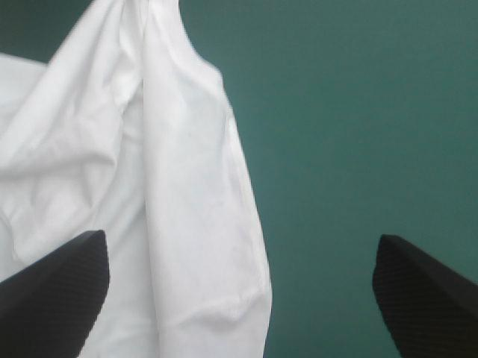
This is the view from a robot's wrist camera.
Q1. Tell me how much farther the gripper must advance to line up with the shirt at [187, 209].
A: 10 cm
B: 19 cm
A1. B: 19 cm

Q2. On which side, left or right, of the fingers is the shirt at [187, 209]?
A: right
B: left
A2. B: left

